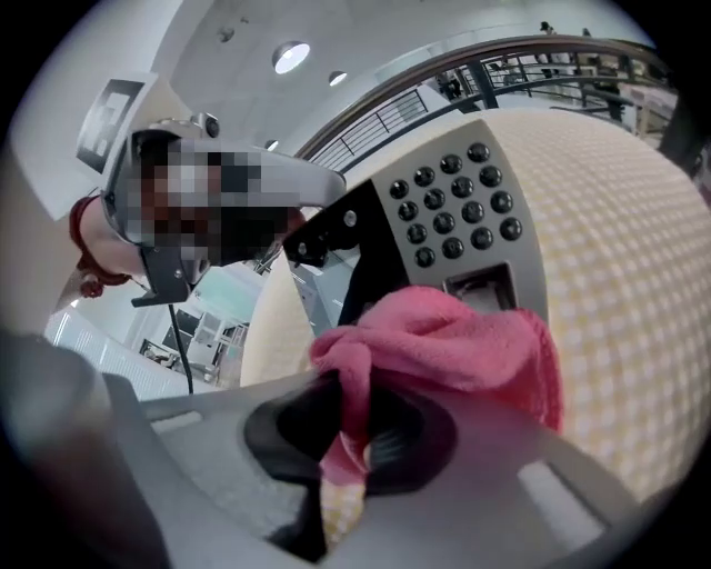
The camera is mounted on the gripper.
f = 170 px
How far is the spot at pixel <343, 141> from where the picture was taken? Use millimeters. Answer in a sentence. The camera is separated from the spot at pixel <343, 141> by 5065 mm.
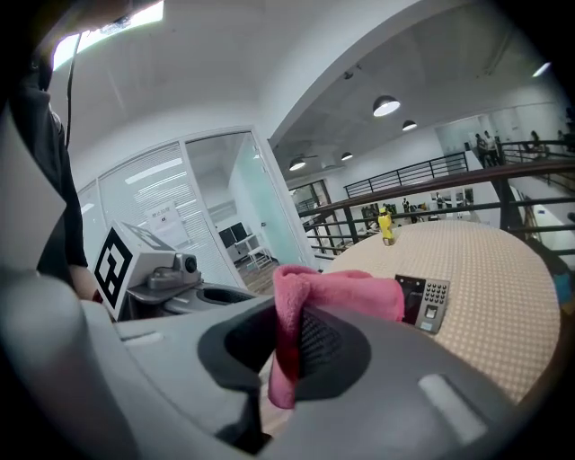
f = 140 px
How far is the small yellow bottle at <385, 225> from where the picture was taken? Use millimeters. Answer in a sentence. The camera is separated from the small yellow bottle at <385, 225> by 664 mm.
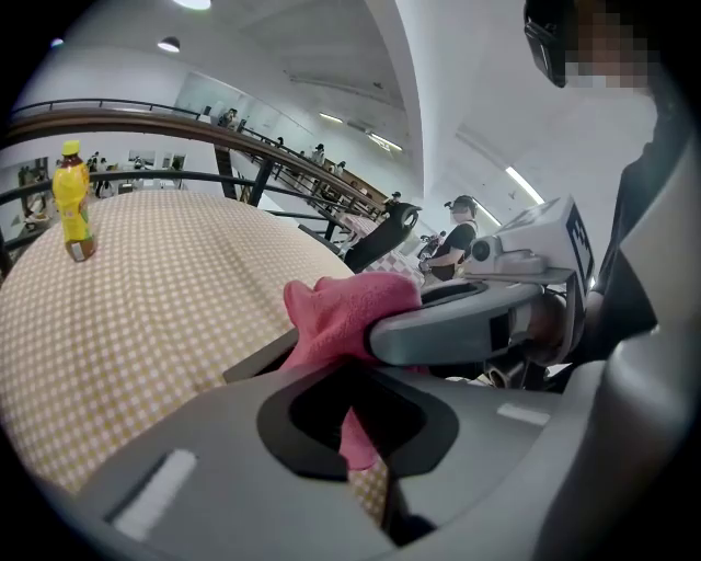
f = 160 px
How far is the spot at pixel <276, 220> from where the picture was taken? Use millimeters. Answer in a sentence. The camera is separated from the spot at pixel <276, 220> by 634 mm.
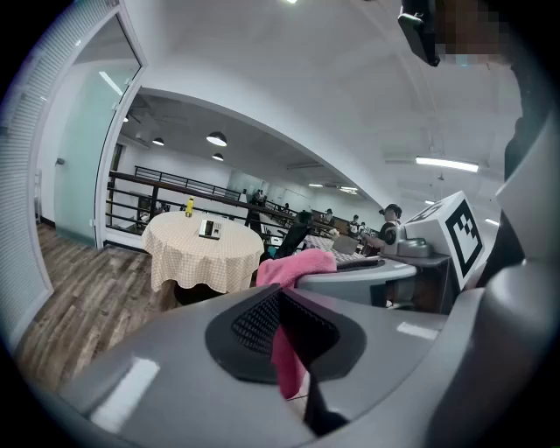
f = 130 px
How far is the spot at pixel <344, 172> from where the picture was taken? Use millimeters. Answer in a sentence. The camera is separated from the spot at pixel <344, 172> by 2754 mm.
